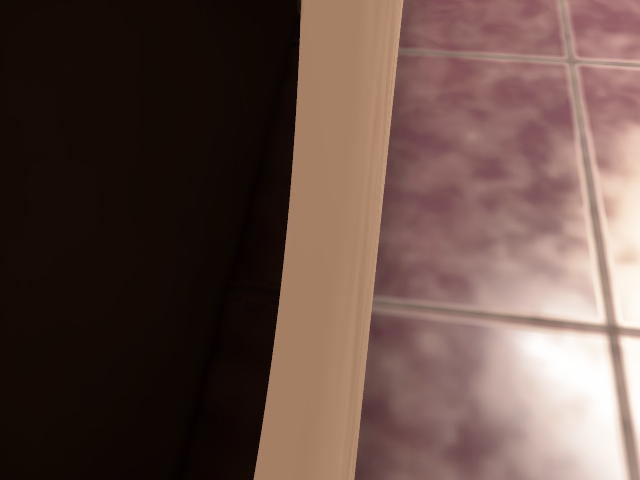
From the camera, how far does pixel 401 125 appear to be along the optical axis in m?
0.609

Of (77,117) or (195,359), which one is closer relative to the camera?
(77,117)

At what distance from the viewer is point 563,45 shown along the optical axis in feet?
2.200

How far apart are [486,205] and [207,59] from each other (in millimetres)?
298

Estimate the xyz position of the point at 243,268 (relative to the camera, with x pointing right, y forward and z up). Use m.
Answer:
(-0.070, 0.517, -0.026)

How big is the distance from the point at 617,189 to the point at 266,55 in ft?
1.215

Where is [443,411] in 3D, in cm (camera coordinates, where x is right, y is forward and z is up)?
(9.6, 43.9, -13.3)

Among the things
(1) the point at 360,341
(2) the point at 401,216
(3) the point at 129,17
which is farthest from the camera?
(2) the point at 401,216

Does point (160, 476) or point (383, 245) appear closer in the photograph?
point (160, 476)

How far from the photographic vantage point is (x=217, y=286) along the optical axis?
1.557ft

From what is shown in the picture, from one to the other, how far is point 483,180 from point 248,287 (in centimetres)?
25.5

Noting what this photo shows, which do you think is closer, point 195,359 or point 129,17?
point 129,17

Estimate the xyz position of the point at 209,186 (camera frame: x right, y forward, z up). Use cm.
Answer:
(-8.4, 42.7, 4.0)

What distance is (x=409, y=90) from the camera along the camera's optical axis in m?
0.638

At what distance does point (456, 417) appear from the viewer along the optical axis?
43.6 cm

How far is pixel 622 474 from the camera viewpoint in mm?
409

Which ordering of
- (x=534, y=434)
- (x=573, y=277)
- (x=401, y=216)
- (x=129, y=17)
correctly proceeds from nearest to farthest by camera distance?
1. (x=129, y=17)
2. (x=534, y=434)
3. (x=573, y=277)
4. (x=401, y=216)

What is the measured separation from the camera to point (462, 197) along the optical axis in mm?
552

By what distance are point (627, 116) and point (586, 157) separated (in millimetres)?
80

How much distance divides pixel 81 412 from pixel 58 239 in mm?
89

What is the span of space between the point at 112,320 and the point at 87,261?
4.4 centimetres

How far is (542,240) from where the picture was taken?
521 millimetres

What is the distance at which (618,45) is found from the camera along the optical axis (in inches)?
26.25
